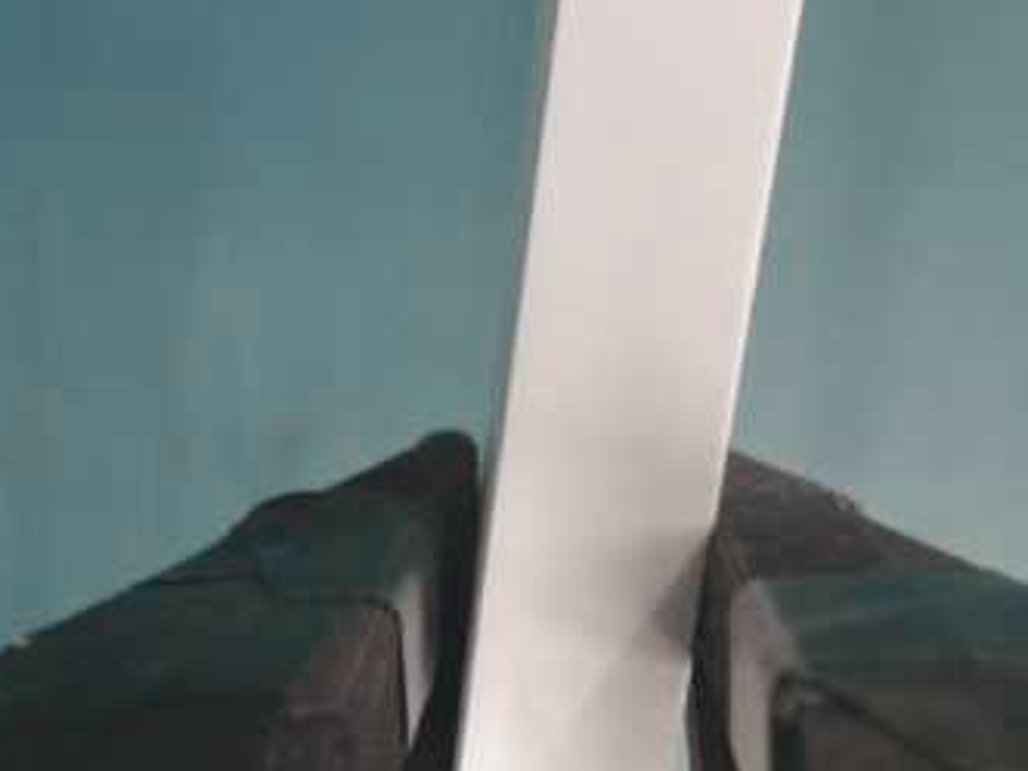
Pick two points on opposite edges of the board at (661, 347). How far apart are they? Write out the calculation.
Real span ~ 1.4 cm
Endpoints: (515, 328), (742, 358)
Span in pixels = sqrt((742 - 515)**2 + (358 - 328)**2) = 229 px
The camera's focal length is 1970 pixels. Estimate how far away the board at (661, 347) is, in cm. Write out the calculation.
Distance from the camera = focal length * real span / span in pixels = 1970 * 1.4 / 229 = 12.0 cm
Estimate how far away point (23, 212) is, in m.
0.426
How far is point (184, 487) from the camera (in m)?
0.443
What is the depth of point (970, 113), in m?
0.428
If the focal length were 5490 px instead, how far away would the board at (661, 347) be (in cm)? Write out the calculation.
Distance from the camera = focal length * real span / span in pixels = 5490 * 1.4 / 229 = 33.6 cm
